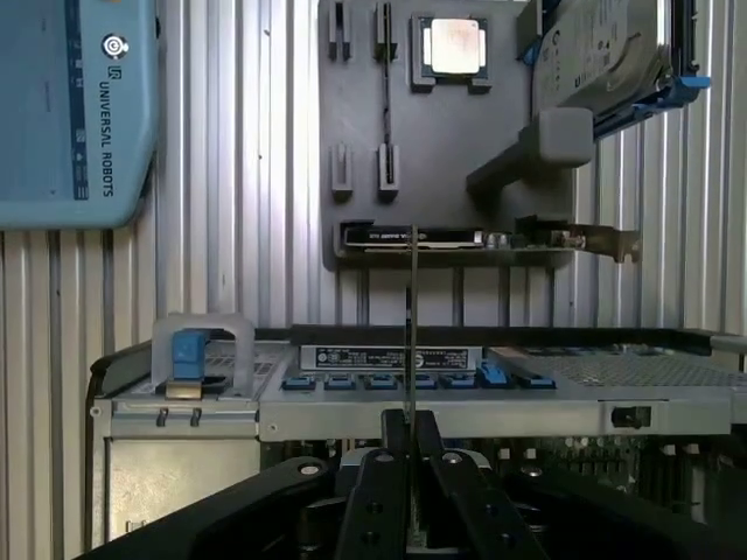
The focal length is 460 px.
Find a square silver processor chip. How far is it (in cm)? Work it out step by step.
Position in the image: (455, 51)
Endpoints: (424, 46), (484, 46)
Apparent size = 484 − 424 = 60 px
True size ≈ 4.8 cm
Distance from the camera = focal length × true size ÷ apparent size = 460 × 4.8 ÷ 60 = 36.8 cm
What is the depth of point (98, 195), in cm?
31.8
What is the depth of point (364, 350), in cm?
36.0
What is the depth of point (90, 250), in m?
0.358
